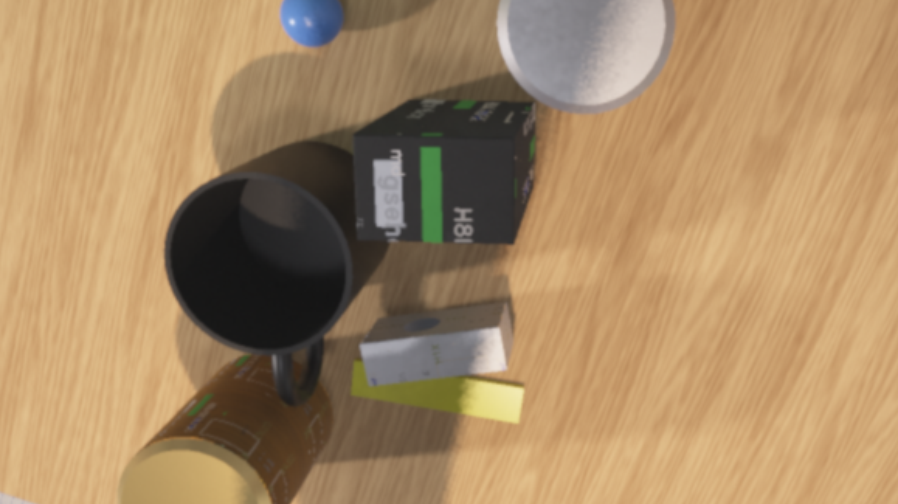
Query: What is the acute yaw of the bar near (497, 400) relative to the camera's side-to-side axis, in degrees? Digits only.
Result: 7
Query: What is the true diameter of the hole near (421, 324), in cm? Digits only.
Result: 2
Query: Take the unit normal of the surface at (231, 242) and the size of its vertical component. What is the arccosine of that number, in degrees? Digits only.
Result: 89
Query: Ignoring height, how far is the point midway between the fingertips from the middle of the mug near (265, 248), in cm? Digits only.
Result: 16
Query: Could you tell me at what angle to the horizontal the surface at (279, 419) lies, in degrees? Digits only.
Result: 90
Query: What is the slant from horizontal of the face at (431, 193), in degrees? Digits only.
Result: 0
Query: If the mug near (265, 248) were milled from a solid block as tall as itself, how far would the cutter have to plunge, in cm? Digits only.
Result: 8
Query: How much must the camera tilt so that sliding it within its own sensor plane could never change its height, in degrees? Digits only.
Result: 19
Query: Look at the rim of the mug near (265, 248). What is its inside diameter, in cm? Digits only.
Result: 8
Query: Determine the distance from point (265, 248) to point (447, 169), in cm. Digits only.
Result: 17
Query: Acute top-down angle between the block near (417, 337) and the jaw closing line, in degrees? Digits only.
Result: 9
